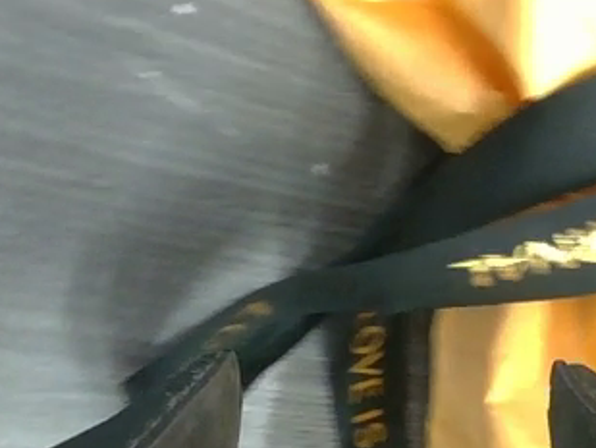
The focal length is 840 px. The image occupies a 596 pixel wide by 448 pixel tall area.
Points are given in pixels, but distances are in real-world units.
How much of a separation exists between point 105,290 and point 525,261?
10.5cm

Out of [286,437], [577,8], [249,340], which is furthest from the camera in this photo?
[286,437]

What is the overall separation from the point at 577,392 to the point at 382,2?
13.5 cm

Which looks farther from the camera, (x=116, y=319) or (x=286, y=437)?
(x=286, y=437)

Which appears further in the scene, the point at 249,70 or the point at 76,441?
the point at 249,70

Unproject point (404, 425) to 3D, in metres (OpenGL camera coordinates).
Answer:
(0.034, -0.063, -0.257)

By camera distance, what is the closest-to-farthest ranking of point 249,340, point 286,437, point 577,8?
1. point 577,8
2. point 249,340
3. point 286,437

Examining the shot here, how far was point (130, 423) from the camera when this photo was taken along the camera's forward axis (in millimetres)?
108

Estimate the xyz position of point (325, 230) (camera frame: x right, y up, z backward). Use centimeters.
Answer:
(0.8, -0.2, -24.2)

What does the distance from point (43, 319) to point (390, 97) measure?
0.11 metres

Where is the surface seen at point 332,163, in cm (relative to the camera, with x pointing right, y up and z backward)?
(1.1, 1.7, -24.2)

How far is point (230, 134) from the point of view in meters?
0.23

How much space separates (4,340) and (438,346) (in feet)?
0.37

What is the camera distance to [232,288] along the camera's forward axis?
9.13 inches

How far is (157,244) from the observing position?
22.2 centimetres

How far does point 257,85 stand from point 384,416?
0.347 feet

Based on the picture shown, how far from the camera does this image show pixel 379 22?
0.22m

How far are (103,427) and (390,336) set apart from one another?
0.15 m

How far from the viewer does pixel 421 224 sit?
0.703 feet

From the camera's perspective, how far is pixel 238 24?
22.6cm

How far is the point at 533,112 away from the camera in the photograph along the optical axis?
0.649ft

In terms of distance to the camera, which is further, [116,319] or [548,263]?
[116,319]

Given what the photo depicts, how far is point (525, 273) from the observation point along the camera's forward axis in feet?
0.62
